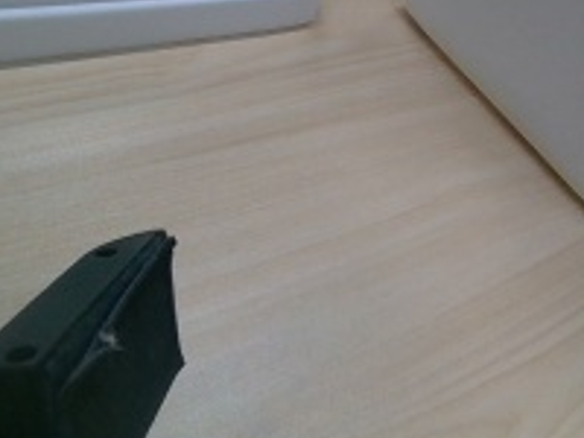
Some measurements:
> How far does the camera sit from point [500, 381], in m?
About 0.208 m.
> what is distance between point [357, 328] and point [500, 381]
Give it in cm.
About 5.3 cm.
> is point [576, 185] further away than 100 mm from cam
Yes.
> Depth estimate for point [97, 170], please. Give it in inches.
About 8.5 in.
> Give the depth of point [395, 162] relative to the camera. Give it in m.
About 0.262 m.
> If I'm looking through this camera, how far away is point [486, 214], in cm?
About 25.8 cm.
